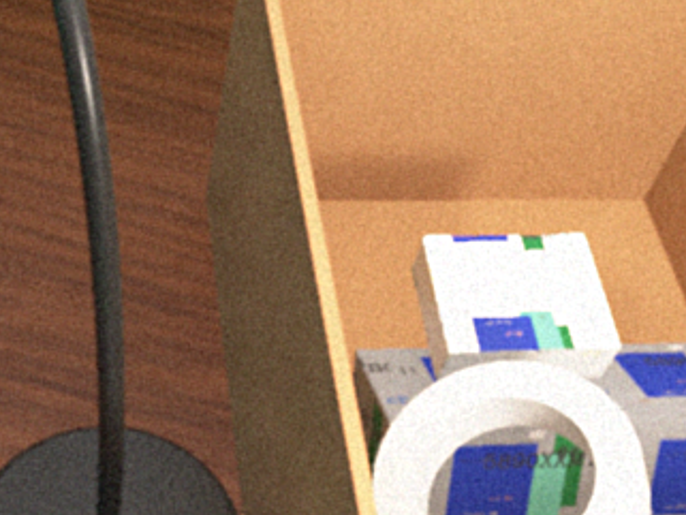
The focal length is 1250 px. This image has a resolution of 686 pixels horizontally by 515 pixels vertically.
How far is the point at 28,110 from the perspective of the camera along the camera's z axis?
809 millimetres

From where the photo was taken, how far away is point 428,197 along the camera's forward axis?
0.819m

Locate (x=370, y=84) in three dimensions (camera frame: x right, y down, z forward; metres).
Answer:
(0.016, -0.101, 0.726)

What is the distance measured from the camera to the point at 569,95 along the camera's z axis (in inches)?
30.00

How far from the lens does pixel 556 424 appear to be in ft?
1.856

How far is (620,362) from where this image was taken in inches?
26.32

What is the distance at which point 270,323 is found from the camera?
22.88 inches

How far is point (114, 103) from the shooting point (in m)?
0.827

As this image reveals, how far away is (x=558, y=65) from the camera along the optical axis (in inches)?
29.12

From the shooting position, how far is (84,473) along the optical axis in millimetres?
638
